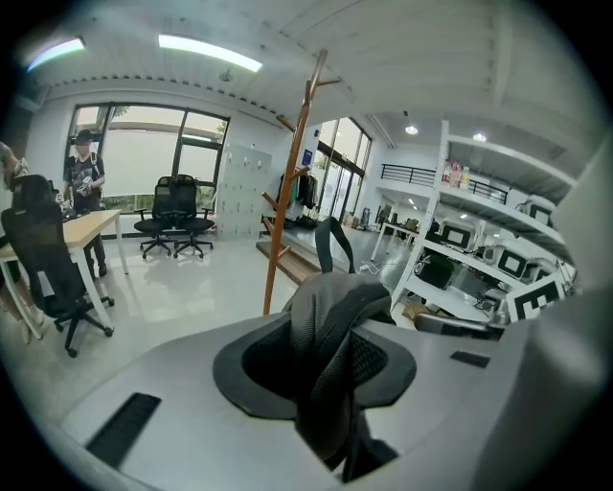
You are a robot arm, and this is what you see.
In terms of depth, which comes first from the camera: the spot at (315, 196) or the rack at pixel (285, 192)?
The rack at pixel (285, 192)
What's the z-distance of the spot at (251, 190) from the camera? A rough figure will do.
Roughly 2.7 m
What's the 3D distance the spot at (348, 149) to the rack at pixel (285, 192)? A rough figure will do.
Roughly 5.7 m
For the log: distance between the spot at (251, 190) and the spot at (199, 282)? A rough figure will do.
Roughly 2.0 m
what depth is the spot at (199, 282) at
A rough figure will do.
Roughly 1.4 m
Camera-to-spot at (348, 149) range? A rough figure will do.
Roughly 4.8 m
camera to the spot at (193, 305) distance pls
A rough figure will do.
Roughly 1.1 m
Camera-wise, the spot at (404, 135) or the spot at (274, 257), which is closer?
The spot at (274, 257)
